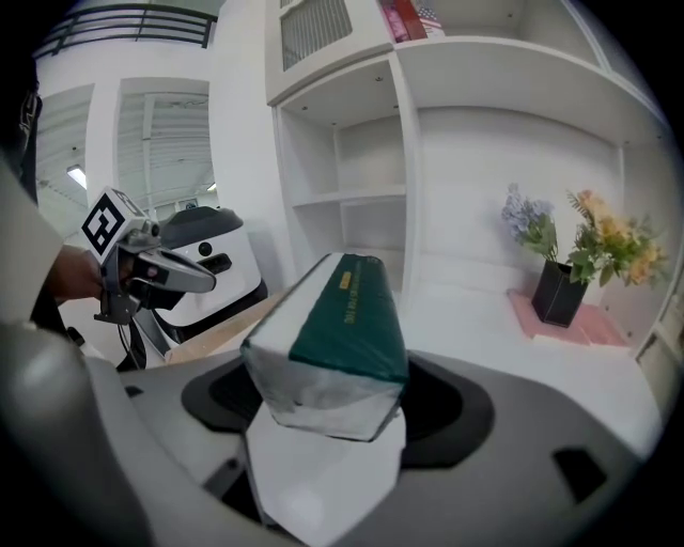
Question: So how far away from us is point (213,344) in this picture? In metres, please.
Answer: 0.398 m.

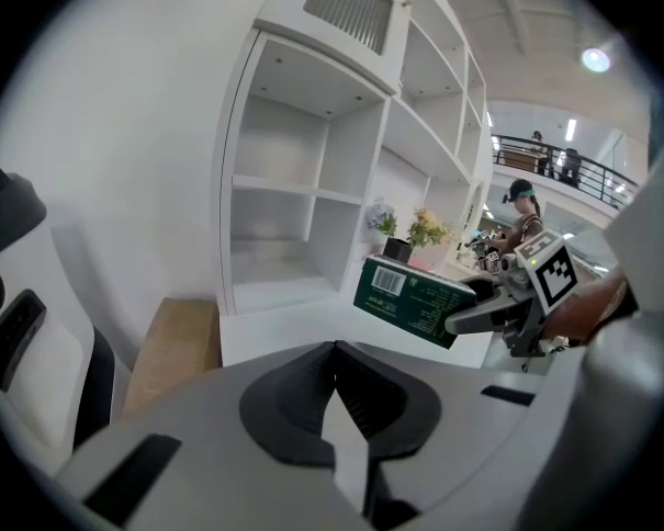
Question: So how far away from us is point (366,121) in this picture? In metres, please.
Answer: 0.310 m.

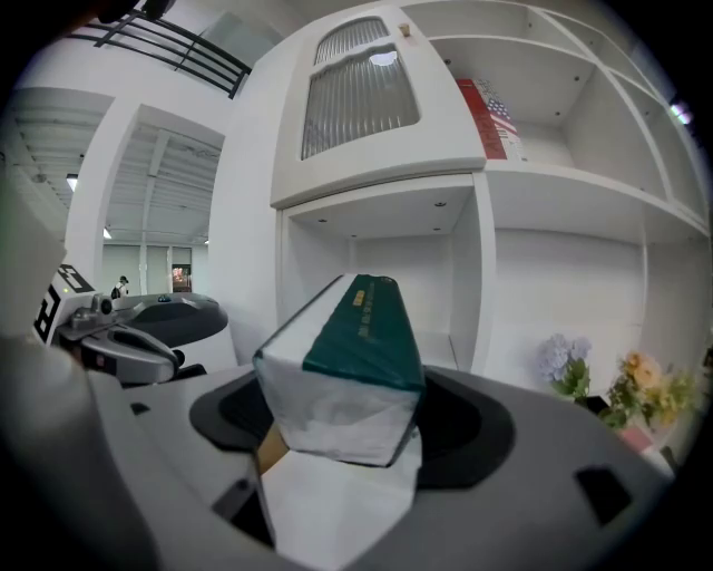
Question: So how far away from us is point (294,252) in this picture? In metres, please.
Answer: 0.272 m.

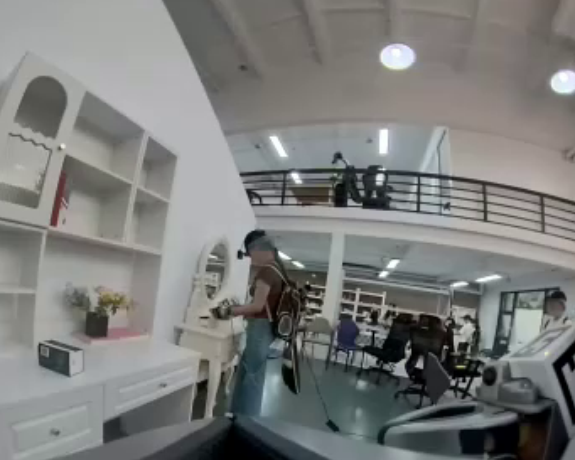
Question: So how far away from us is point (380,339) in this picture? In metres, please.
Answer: 4.068 m.

